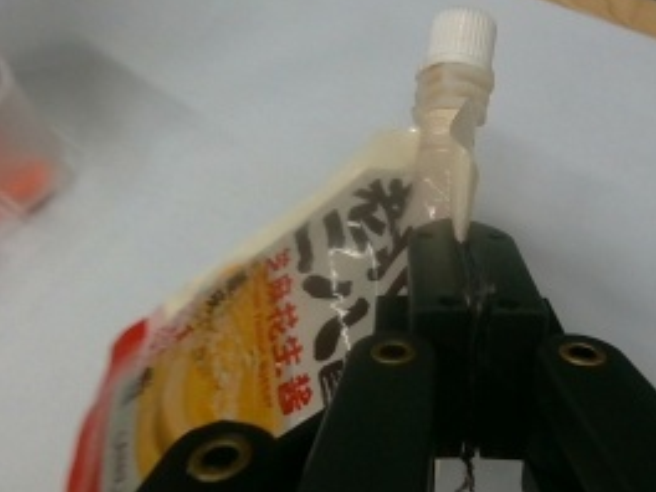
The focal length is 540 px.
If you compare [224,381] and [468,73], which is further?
[224,381]

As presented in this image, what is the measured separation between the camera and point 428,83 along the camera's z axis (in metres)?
0.113

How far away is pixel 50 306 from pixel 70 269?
0.64 inches

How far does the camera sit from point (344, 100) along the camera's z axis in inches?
9.67

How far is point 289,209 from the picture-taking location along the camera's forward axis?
0.217 m

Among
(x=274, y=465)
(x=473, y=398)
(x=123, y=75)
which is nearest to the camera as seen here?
(x=274, y=465)

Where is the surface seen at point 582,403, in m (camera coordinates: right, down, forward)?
(0.030, 0.019, 0.060)

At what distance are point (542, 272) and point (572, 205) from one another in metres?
0.031

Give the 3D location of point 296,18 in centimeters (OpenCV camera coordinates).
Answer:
(-1.5, -11.9, 28.6)

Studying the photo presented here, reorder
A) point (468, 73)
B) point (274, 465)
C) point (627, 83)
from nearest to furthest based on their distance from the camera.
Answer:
point (274, 465) → point (468, 73) → point (627, 83)

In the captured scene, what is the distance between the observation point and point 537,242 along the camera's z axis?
18.5cm

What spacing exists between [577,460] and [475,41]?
0.271 ft

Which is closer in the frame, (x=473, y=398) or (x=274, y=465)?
(x=274, y=465)

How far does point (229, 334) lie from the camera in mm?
140

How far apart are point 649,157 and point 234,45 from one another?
0.204 meters

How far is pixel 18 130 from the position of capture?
217 millimetres

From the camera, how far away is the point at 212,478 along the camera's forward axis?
5.6cm

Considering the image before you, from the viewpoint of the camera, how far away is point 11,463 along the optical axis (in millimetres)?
188

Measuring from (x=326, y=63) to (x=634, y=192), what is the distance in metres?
0.152

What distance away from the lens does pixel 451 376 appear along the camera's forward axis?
79 millimetres

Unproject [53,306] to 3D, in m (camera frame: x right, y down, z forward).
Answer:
(-0.102, 0.023, 0.218)

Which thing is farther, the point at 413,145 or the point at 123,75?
the point at 123,75

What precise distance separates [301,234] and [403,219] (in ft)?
0.107
